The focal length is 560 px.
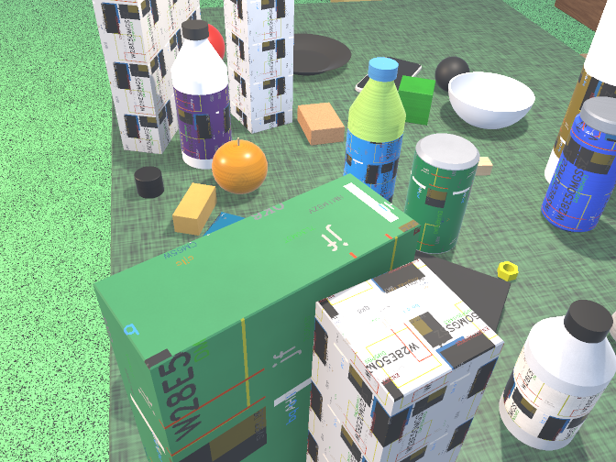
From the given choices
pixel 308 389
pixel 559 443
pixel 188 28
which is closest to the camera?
pixel 308 389

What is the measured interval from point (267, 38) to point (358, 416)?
559 mm

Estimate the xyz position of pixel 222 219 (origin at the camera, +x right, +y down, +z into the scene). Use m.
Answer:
(-0.083, -0.011, 0.550)

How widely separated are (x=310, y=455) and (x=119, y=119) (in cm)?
51.0

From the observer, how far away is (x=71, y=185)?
5.621ft

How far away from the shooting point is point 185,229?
641 millimetres

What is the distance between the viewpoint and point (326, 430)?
365 mm

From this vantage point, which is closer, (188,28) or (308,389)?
(308,389)

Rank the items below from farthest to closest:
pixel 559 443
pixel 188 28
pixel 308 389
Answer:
pixel 188 28 → pixel 559 443 → pixel 308 389

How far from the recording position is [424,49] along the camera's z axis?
1068 millimetres

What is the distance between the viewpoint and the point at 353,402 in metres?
0.31

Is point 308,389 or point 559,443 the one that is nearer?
point 308,389

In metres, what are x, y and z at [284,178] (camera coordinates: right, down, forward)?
(-0.030, -0.068, 0.733)

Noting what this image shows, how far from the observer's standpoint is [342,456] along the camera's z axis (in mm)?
354

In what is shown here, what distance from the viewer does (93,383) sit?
1198 mm

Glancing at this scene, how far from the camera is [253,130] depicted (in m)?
0.81

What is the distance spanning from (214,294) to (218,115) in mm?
448

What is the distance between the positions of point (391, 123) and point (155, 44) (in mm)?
317

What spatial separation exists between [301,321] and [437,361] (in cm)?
7.9

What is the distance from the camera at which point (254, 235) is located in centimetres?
32.9

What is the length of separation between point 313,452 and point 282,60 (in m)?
0.53

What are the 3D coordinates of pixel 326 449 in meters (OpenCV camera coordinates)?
(0.013, 0.146, 0.377)
